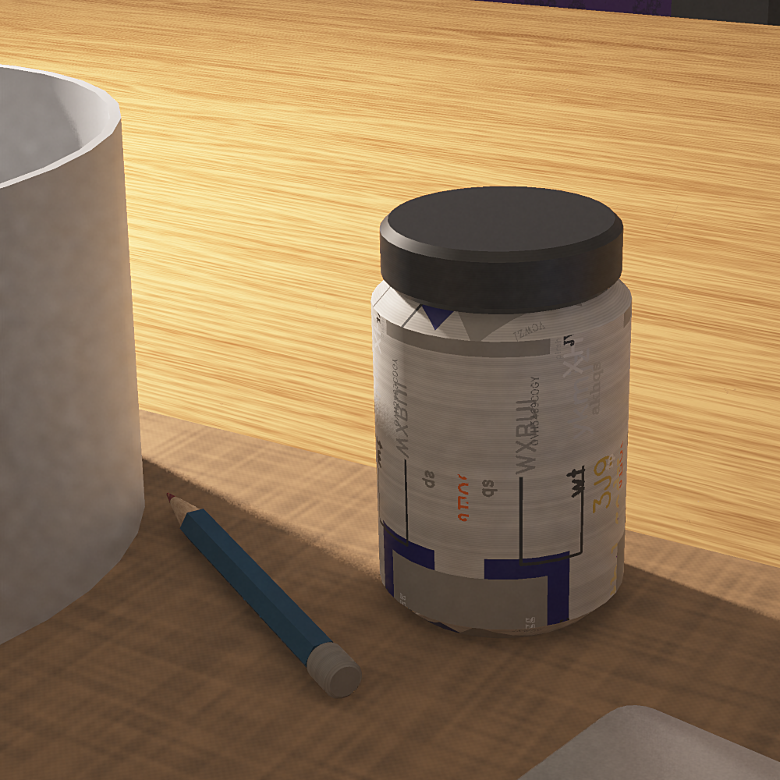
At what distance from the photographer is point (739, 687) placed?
0.397 meters

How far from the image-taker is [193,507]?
47.3 cm

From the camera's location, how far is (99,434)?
0.442m

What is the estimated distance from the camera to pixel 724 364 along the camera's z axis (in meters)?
0.587

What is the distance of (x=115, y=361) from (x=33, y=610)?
69 mm

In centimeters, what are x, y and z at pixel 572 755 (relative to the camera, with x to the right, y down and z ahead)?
(3.8, 7.6, 35.3)

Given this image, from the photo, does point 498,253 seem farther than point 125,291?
No

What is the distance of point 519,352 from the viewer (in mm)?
385

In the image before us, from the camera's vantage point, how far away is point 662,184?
80.0cm

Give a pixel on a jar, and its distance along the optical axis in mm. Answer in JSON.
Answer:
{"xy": [501, 408], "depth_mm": 390}

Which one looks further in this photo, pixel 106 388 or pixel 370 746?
pixel 106 388

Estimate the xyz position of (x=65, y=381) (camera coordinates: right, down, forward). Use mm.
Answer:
(-81, -2, 422)

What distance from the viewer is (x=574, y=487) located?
402 millimetres

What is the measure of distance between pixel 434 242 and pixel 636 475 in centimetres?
14.7

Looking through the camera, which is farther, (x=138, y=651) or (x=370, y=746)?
(x=138, y=651)

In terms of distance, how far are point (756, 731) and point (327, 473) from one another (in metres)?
0.174

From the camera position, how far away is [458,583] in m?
0.410

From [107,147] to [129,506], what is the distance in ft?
0.333
